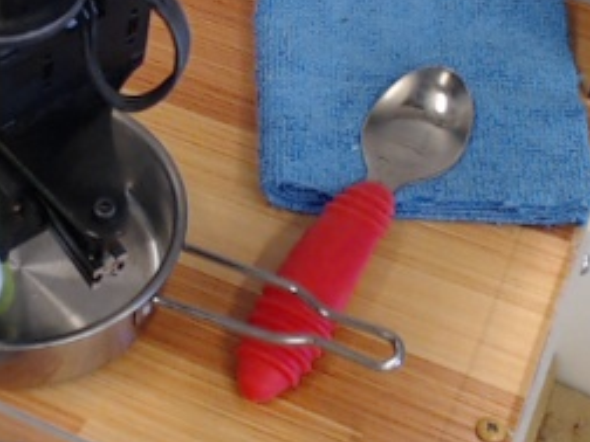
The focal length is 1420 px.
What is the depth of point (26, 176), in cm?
35.2
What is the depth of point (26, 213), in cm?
35.9
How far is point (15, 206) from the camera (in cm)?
35.2
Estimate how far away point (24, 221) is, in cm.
36.2
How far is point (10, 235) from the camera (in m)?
0.365
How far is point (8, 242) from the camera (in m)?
0.372
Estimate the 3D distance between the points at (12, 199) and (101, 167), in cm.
2.6
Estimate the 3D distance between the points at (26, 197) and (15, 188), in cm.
0.4
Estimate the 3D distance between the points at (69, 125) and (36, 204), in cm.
2.6
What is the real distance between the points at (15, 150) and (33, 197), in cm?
1.9
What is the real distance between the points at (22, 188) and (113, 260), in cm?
2.9
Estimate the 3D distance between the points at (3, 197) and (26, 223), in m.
0.016
